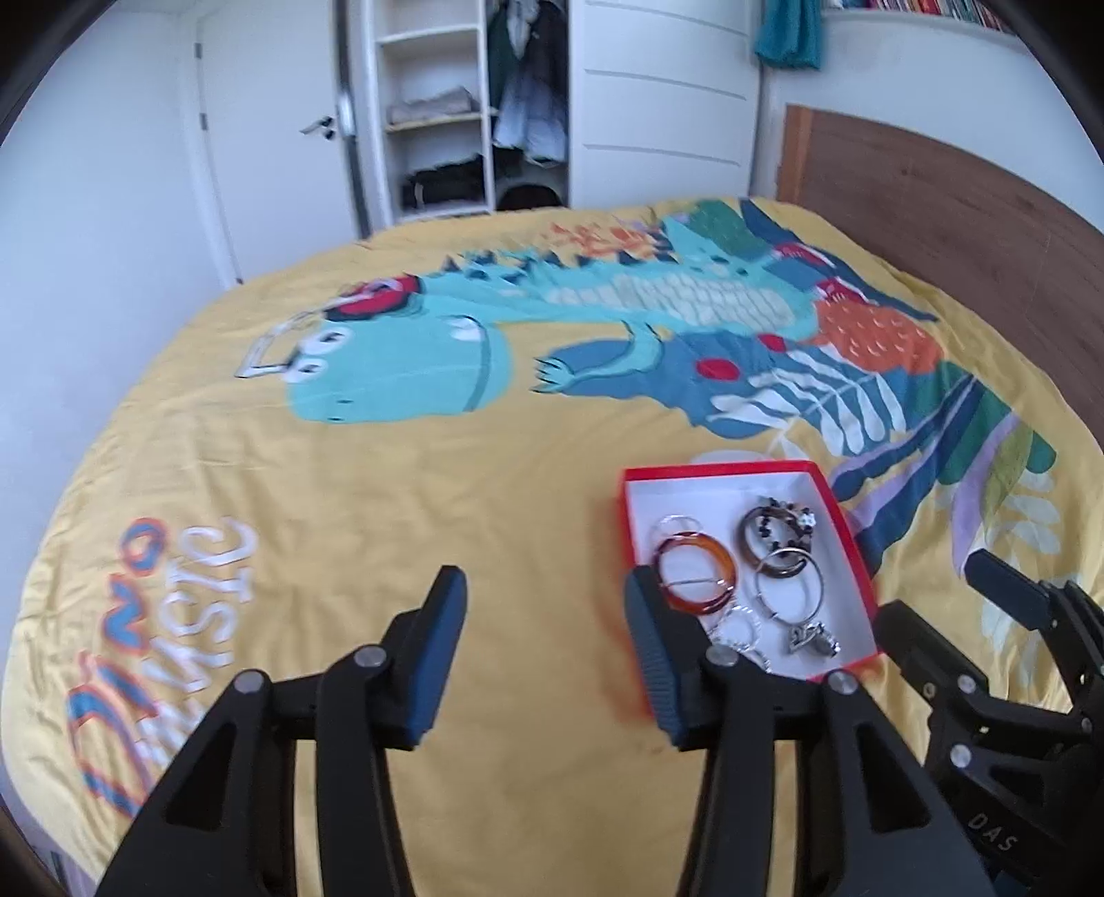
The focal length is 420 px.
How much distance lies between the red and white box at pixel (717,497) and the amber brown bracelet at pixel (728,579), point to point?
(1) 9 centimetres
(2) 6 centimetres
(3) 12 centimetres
1
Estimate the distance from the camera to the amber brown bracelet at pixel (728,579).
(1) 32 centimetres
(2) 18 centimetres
1
